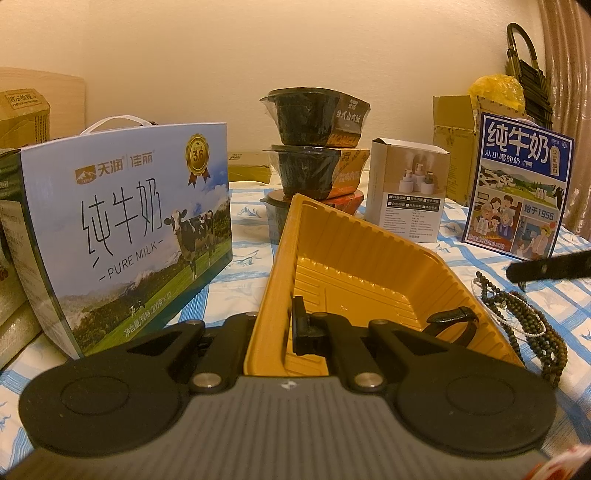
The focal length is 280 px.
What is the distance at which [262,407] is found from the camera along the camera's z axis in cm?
5.1

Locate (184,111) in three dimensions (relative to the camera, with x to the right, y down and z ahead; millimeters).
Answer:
(-455, -542, 1076)

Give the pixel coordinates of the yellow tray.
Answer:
(355, 240)

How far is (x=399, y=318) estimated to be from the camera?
0.273 meters

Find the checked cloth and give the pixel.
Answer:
[547,303]

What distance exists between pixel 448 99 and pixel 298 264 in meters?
0.967

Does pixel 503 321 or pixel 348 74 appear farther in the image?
pixel 348 74

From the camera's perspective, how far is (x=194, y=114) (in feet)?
3.573

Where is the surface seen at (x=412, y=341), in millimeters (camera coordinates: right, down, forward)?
(41, 36, 79)

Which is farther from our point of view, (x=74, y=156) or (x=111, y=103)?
(x=111, y=103)

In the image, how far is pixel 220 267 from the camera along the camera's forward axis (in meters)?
0.371

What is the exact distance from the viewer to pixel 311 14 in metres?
0.953

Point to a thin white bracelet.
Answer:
(517, 318)

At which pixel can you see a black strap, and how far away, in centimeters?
(453, 319), 18.2 centimeters

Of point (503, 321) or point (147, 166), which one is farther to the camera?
point (503, 321)

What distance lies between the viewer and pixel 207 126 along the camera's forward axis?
296 millimetres

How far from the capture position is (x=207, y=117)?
3.623 ft

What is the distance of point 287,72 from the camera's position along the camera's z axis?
1064mm

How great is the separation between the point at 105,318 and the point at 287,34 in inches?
49.44

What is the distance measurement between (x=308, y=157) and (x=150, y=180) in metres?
0.244

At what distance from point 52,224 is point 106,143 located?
7.4cm
